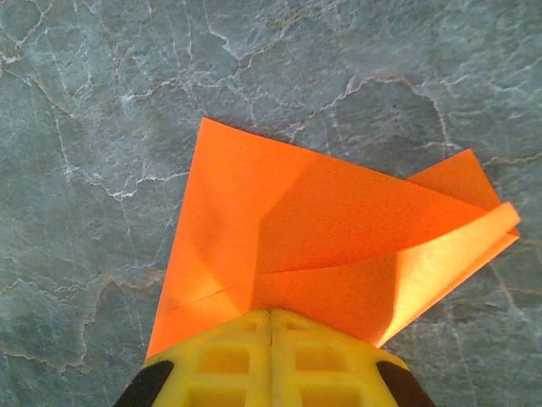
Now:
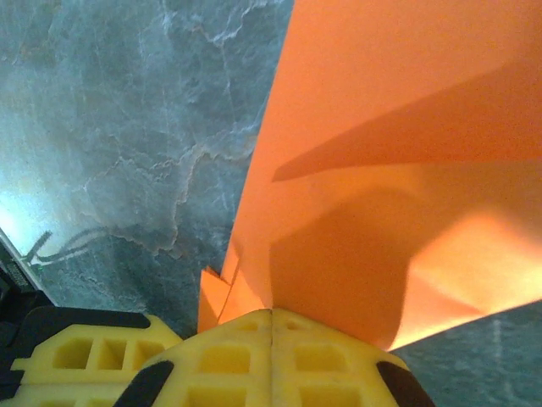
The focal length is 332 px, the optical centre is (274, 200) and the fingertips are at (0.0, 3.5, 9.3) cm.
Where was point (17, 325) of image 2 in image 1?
out of view
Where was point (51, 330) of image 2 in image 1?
out of view
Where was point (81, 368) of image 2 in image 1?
out of view
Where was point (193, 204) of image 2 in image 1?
[102, 324]
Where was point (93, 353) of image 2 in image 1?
out of view
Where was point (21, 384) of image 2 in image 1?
out of view
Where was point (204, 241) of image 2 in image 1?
[114, 355]
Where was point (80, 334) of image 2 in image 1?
out of view
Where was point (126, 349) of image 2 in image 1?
out of view
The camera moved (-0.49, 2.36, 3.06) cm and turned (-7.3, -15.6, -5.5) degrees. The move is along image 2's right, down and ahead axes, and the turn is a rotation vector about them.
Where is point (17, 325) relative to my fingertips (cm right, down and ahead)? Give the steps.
In image 1: out of view, so can't triangulate
Estimated depth ≈ 10.8 cm
Right of the camera = (x − centre x) × depth ÷ focal length = (17 − 274) × 10.8 ÷ 332 = -8.4 cm
Down from the camera = (y − centre y) × depth ÷ focal length = (325 − 200) × 10.8 ÷ 332 = 4.1 cm
Offset = (right, down, depth) − fingertips = (-8.4, 4.1, 10.8) − (0.0, 3.5, 9.3) = (-8.4, 0.6, 1.5) cm
Between the fingers? no
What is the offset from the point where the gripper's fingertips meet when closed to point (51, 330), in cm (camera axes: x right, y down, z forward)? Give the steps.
In image 1: out of view, so can't triangulate
Estimated depth ≈ 10.8 cm
Right of the camera ≈ -7.4 cm
Down from the camera ≈ 4.3 cm
Offset = (right, down, depth) − fingertips = (-7.4, 4.3, 10.8) − (0.0, 3.5, 9.3) = (-7.4, 0.8, 1.5) cm
Between the fingers? no
